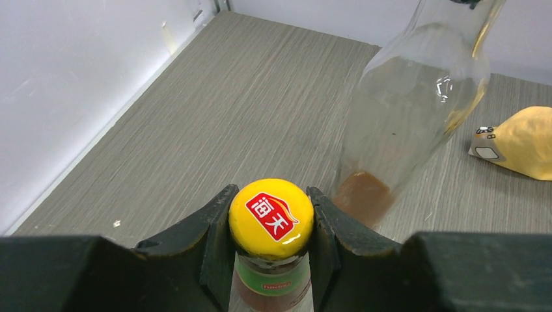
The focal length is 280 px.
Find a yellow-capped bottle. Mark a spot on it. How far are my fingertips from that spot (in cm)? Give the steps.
Where the fingertips would meet: at (271, 191), depth ≈ 14.9 cm
Yellow-capped bottle: at (271, 218), depth ≈ 10.3 cm
Forward = object depth − fingertip depth = 10.3 − 14.9 = -4.6 cm
Right of the fingertips ≈ 0.1 cm
Down from the fingertips ≈ 0.4 cm
Straight-line distance = √(forward² + right² + down²) = √((-4.6)² + 0.1² + 0.4²) = 4.6 cm
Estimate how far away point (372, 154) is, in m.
0.173
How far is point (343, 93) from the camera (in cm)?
38.5
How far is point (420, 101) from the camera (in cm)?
12.7
